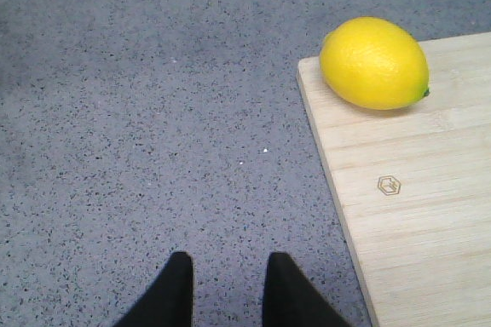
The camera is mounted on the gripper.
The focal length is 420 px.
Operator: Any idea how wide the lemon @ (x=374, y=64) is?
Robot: about 7.8 centimetres
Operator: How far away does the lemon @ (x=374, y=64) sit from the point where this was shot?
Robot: about 30.9 centimetres
